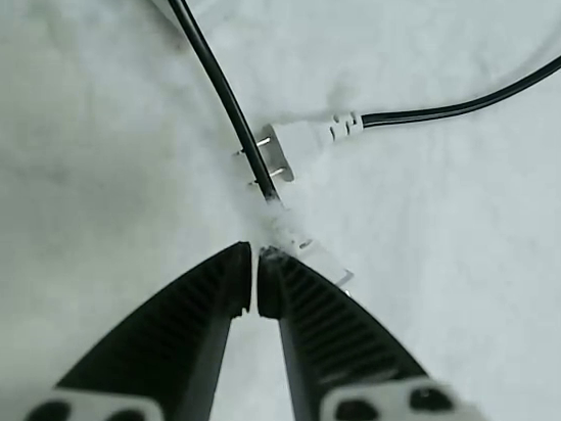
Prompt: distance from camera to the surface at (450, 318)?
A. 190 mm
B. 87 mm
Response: A. 190 mm

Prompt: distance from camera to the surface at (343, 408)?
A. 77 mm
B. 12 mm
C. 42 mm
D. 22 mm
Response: A. 77 mm

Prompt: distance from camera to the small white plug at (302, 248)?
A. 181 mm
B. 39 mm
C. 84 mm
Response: A. 181 mm

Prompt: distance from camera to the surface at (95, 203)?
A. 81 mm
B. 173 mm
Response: B. 173 mm

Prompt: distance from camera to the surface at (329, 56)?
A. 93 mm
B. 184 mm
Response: B. 184 mm

